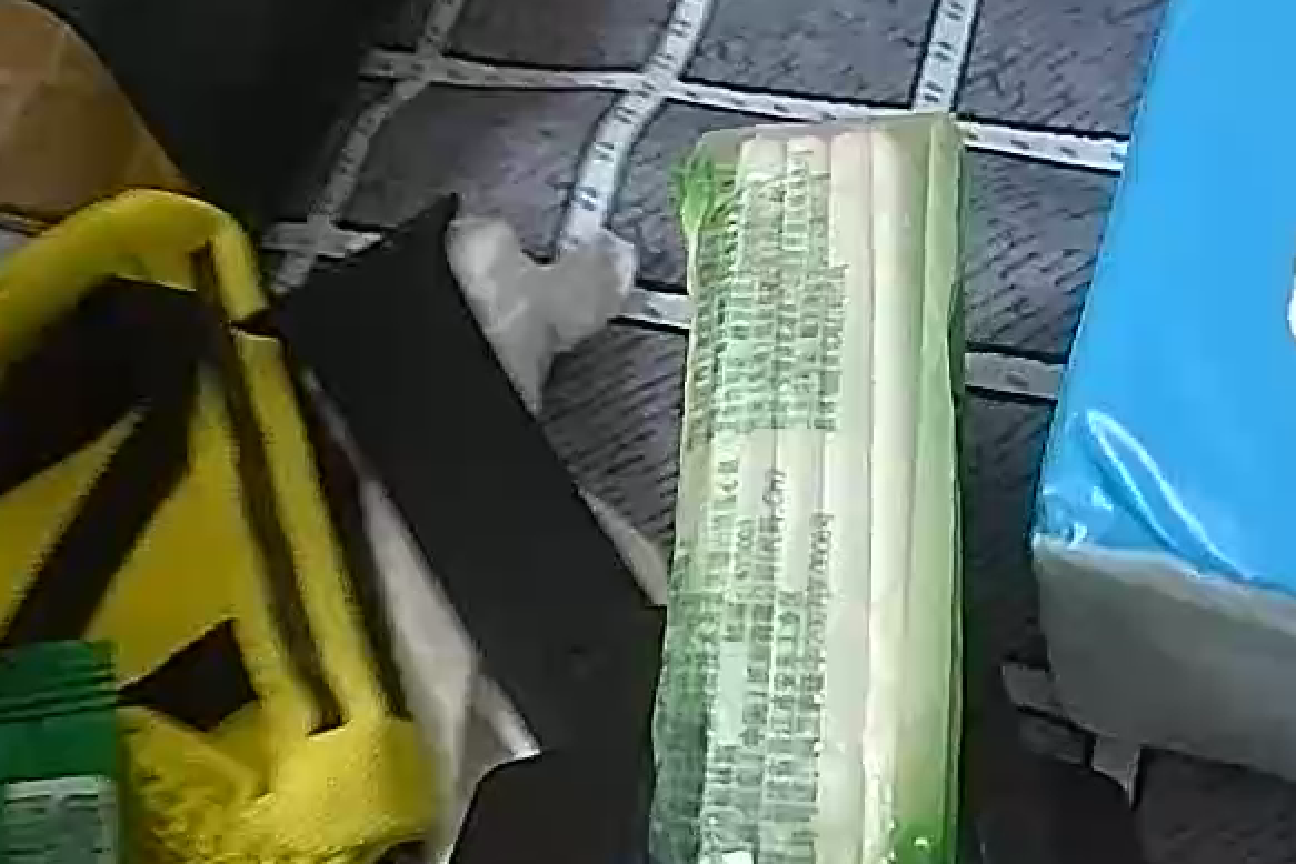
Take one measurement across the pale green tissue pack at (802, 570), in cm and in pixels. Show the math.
Actual span ~ 2.1 cm
Opposite edges: (673, 570), (959, 571)
Span in the image = sqrt((959 - 673)**2 + (571 - 570)**2) = 286 px
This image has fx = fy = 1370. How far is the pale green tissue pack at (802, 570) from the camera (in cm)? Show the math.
Depth = focal length * actual span / span in the image = 1370 * 2.1 / 286 = 10.1 cm
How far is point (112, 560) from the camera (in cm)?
15.7
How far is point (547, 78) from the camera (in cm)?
21.2
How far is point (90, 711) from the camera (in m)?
0.131
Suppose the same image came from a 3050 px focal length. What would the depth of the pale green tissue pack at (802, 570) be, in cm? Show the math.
Depth = focal length * actual span / span in the image = 3050 * 2.1 / 286 = 22.4 cm
